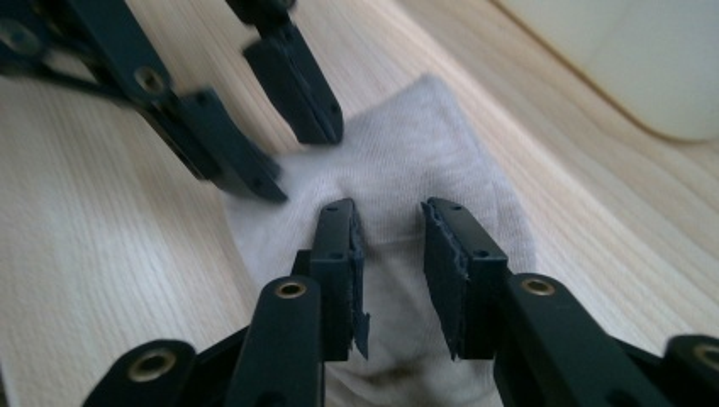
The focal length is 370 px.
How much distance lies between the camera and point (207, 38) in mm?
173

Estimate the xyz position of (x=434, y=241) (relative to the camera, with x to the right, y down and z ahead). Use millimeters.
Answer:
(17, 9, 84)

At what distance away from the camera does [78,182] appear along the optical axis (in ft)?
0.45

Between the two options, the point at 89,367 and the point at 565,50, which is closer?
the point at 89,367

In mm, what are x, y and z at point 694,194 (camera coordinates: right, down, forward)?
(133, -4, 145)

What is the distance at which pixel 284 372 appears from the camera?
0.158ft

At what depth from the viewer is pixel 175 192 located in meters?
0.14

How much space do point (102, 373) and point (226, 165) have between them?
7.4 centimetres

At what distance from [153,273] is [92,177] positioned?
0.05m

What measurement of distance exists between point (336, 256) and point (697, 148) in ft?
0.57

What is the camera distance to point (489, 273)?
6.8 centimetres

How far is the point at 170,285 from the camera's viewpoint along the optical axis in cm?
12.2

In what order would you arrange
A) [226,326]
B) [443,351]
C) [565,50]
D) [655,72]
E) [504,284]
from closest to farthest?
[504,284] < [443,351] < [226,326] < [655,72] < [565,50]

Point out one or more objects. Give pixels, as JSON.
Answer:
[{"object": "cloth", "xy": [423, 160]}]

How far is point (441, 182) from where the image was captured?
93mm

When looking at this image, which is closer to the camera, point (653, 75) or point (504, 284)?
point (504, 284)

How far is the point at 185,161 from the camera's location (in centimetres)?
10.2

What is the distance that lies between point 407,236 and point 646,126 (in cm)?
13.2
